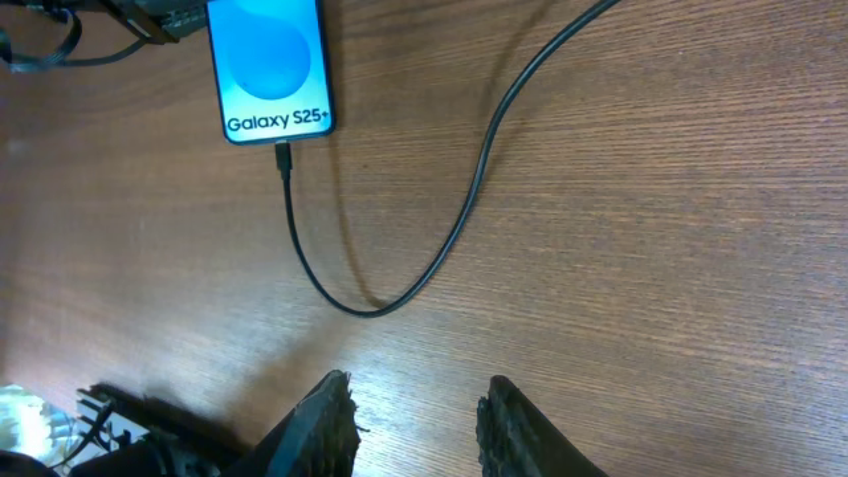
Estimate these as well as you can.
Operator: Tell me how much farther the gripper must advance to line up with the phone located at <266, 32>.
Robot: Roughly 9.0 inches ahead of the tips.
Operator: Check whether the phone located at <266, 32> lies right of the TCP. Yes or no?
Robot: no
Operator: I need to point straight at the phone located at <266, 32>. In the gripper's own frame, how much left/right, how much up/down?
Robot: You'd move 3.9 inches to the left and 3.0 inches up.
